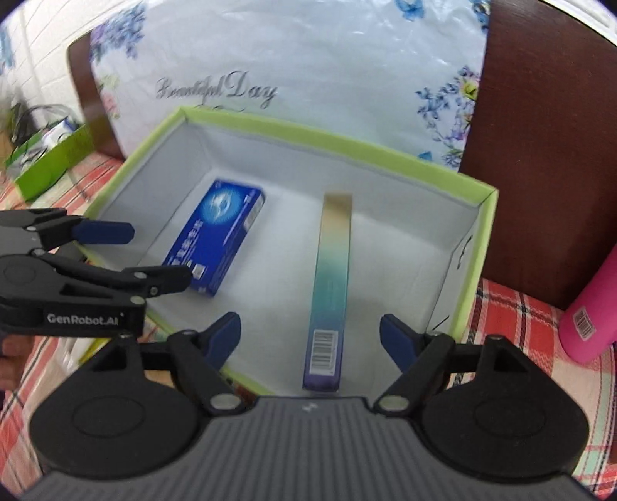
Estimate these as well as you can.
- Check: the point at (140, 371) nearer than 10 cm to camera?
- Yes
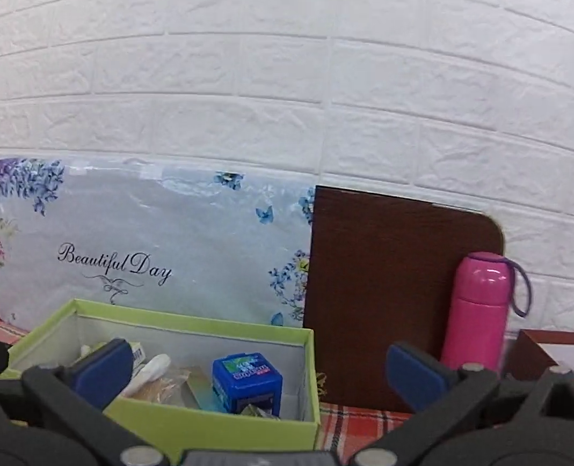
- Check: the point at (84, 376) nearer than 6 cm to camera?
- No
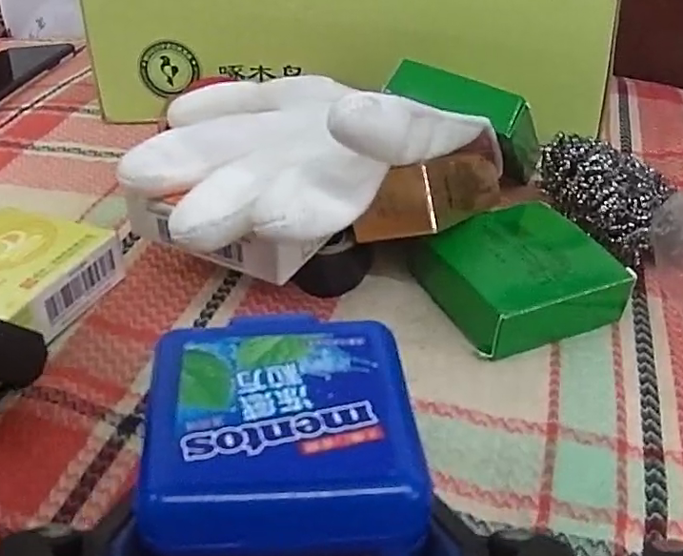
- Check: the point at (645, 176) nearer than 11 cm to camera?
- No
